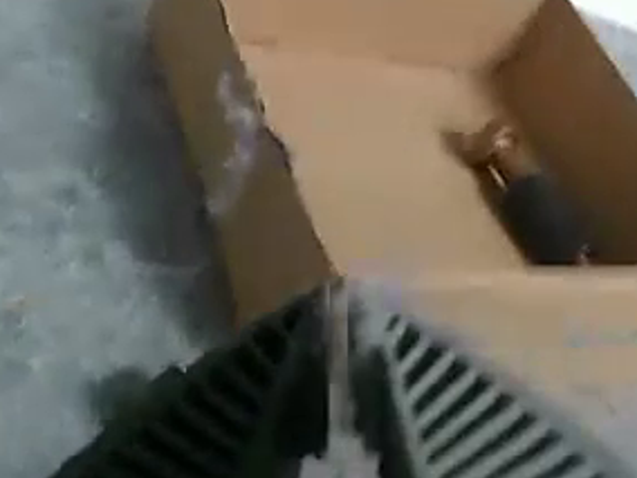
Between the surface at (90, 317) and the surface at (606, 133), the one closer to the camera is the surface at (90, 317).
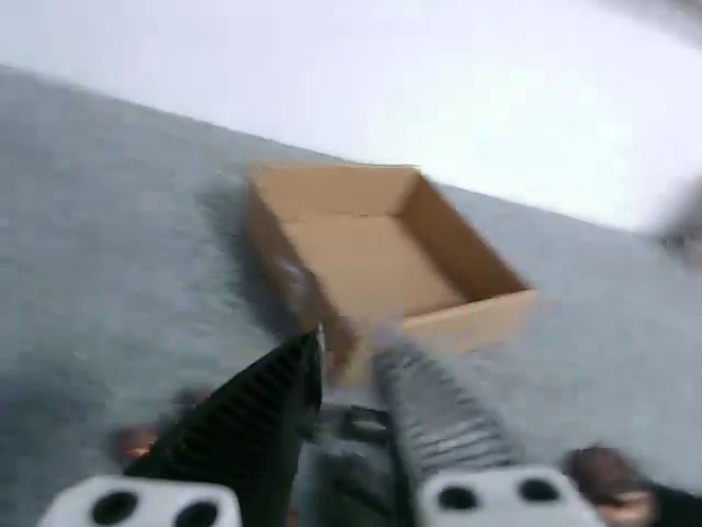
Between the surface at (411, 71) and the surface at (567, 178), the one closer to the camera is the surface at (411, 71).
